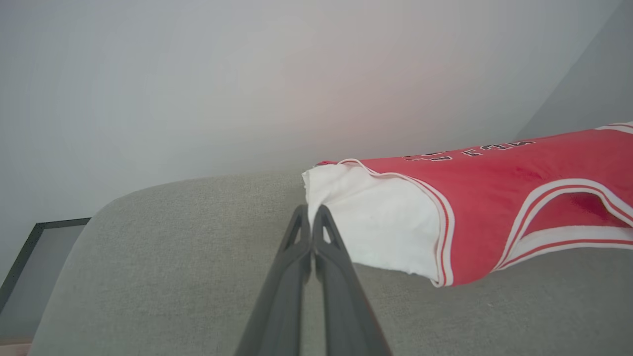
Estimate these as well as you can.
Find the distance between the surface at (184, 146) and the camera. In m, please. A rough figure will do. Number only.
0.51
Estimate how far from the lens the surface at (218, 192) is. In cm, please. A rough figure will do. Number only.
32
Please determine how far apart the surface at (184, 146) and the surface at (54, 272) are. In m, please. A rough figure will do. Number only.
0.51
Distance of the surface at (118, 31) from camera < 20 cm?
no
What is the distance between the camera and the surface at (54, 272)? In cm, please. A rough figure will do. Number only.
58
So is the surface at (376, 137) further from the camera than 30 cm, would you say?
yes
